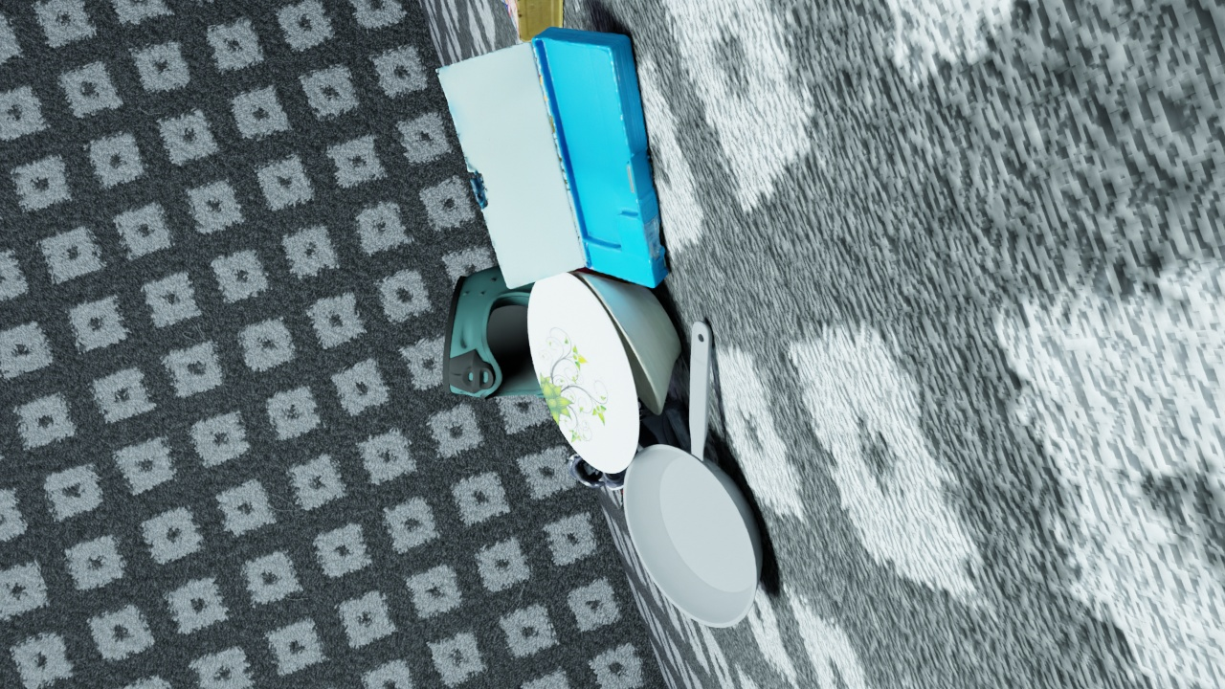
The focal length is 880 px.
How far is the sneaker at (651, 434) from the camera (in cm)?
108.5
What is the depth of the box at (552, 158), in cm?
81.1
